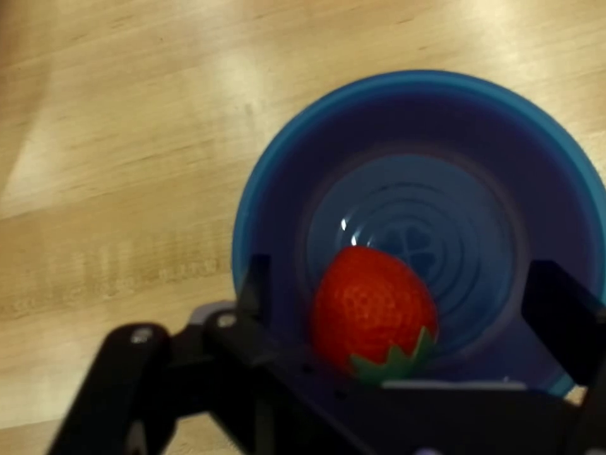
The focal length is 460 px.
Let me know whether the point at (152, 271) is farther from the camera than 20 inches.
1: Yes
2: No
2
Estimate the camera's range to the point at (592, 45).
1: 7.8 inches
2: 14.1 inches
1
Could you estimate how far the red strawberry @ (374, 306) is from the camera?
1: 5.9 inches
2: 3.2 inches
1
What's the camera depth reading for the point at (561, 262)?
1: 2.0 inches
2: 5.8 inches
3: 3.4 inches
4: 1.2 inches
2
Is the point at (226, 218) in excess of 6.3 inches from the lens?
1: Yes
2: No
1
Is the point at (57, 107) less than 21 inches out from the lens?
1: Yes
2: No
1
What depth does the camera see the point at (107, 315) at?
1: 9.1 inches
2: 5.2 inches
1
What distance separates the point at (247, 134) from the camera?
1: 4.9 inches
2: 8.9 inches
2
